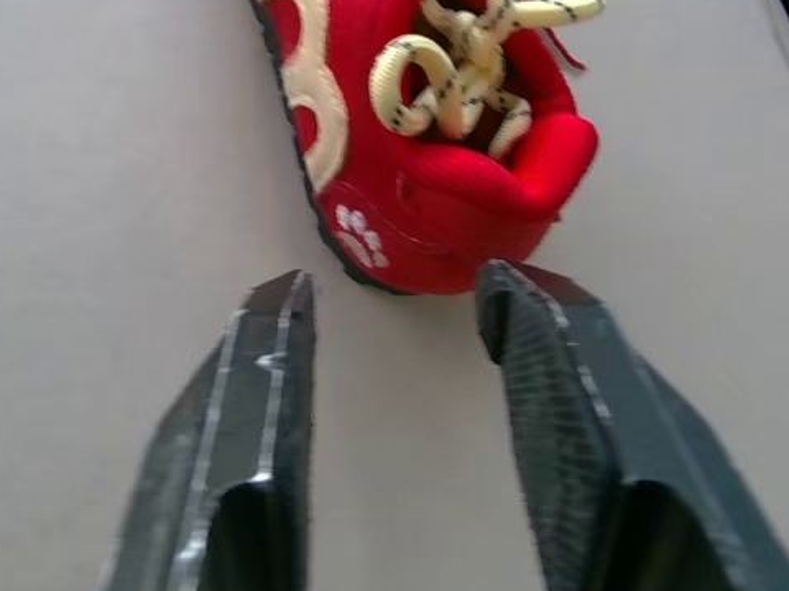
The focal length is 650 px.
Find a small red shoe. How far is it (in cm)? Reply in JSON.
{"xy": [444, 142], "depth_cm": 12.1}
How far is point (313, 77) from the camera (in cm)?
13.5
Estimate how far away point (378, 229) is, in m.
0.133
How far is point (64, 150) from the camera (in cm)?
14.4
